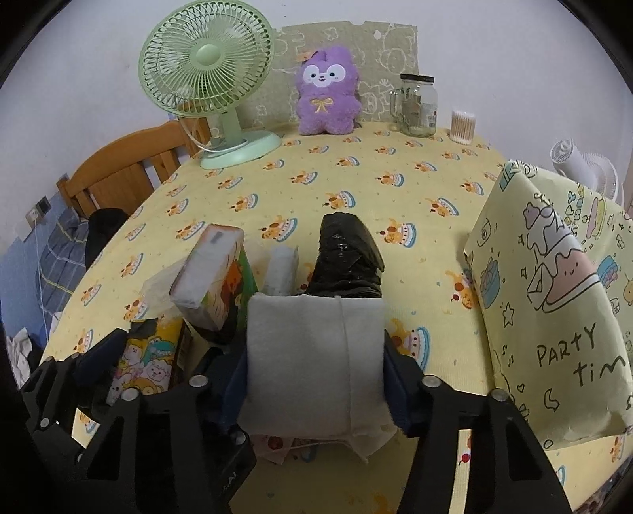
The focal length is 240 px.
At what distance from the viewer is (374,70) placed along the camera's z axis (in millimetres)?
405

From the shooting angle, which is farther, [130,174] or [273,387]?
[130,174]

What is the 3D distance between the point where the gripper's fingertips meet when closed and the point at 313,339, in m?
0.039

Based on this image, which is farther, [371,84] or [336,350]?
[371,84]

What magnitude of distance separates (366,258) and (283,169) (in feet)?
0.836

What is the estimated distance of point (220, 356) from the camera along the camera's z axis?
0.089m

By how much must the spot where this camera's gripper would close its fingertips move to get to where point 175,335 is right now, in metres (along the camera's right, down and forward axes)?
(-0.095, 0.006, 0.012)

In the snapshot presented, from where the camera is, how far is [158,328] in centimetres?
14.2

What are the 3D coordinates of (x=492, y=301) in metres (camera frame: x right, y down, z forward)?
(0.112, 0.018, 0.123)

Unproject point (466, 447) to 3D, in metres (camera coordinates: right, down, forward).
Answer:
(0.085, 0.098, 0.090)

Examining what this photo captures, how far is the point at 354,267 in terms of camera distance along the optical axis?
0.147 m

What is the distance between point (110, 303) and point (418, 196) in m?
0.368

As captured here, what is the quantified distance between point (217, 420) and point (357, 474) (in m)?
0.084

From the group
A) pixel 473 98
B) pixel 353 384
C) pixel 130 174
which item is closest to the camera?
pixel 353 384

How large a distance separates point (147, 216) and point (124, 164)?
1.806 ft

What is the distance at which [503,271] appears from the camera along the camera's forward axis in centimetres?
11.0

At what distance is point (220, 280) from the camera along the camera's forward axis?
0.107 meters

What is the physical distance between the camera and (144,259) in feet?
0.773

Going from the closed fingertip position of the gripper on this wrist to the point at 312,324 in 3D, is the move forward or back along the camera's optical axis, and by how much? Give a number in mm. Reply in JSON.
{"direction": "back", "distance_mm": 36}

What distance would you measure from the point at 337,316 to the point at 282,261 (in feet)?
0.273

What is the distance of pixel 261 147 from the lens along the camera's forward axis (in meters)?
0.403

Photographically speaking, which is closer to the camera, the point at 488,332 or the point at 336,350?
the point at 336,350

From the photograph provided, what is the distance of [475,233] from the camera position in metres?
0.152

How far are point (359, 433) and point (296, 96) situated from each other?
0.634m

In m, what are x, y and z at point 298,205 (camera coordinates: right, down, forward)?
(-0.018, -0.075, 0.262)

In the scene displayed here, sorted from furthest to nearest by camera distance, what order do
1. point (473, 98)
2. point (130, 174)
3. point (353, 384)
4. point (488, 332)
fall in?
point (130, 174) → point (473, 98) → point (488, 332) → point (353, 384)

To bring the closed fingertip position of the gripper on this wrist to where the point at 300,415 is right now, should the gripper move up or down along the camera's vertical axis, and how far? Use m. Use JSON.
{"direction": "down", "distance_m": 0.023}
